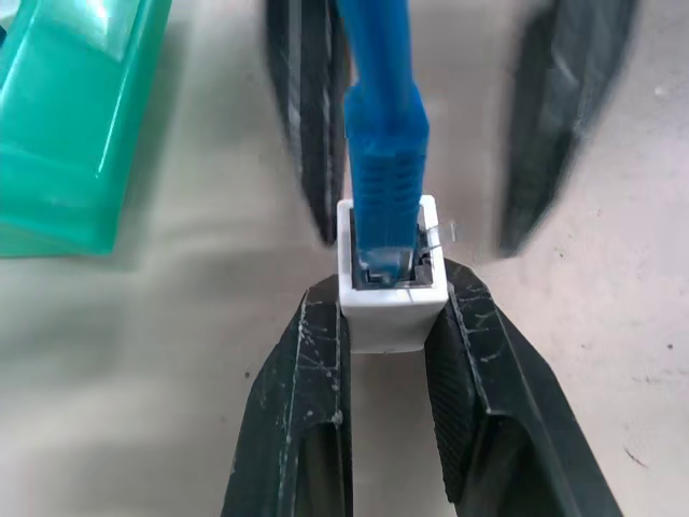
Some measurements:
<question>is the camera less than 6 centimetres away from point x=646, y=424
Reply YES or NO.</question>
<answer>NO</answer>
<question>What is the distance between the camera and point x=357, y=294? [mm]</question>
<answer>74 millimetres</answer>
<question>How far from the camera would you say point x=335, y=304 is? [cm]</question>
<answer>7.7 centimetres</answer>
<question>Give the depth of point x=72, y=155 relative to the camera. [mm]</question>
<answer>97 millimetres</answer>
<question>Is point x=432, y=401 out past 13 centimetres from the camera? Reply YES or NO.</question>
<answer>NO</answer>
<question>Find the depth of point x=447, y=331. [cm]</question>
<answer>7.2 centimetres</answer>
